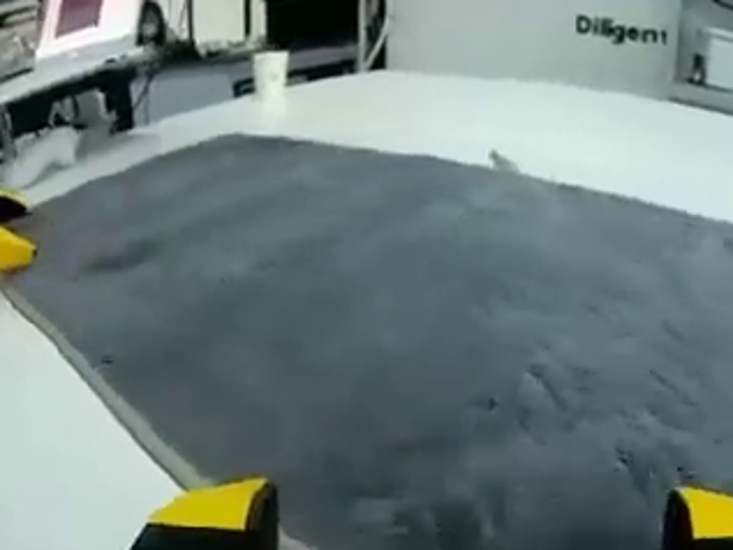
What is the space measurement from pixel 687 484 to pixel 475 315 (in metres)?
0.117

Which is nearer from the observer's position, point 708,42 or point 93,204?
point 93,204

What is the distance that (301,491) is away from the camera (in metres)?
0.139

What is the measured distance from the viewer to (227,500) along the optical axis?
100 mm

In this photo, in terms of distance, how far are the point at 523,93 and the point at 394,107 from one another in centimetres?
29.1

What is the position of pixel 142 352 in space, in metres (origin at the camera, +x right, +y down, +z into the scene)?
(-0.103, 0.034, 0.204)

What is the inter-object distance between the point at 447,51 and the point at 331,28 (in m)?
1.228

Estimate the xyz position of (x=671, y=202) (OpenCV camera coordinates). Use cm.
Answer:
(24.0, -5.9, 33.2)

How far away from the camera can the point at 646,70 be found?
2.146 m

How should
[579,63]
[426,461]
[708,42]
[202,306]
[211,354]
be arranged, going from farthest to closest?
[579,63] → [708,42] → [202,306] → [211,354] → [426,461]

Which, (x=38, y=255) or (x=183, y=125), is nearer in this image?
(x=38, y=255)

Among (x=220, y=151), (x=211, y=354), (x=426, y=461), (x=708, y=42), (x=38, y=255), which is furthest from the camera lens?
(x=708, y=42)

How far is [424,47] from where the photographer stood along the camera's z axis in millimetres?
2781

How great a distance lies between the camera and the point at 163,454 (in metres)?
0.153

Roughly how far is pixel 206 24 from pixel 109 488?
555.6cm

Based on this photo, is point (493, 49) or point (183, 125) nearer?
point (183, 125)

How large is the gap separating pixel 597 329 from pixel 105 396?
213 millimetres

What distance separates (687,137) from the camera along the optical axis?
55.6 cm

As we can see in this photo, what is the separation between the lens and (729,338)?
6.93 inches

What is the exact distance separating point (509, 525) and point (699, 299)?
16.6cm

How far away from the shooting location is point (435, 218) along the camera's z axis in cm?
30.9

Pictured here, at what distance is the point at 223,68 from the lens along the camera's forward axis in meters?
2.202

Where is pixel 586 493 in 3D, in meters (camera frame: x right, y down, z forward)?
(0.063, 0.066, 0.125)
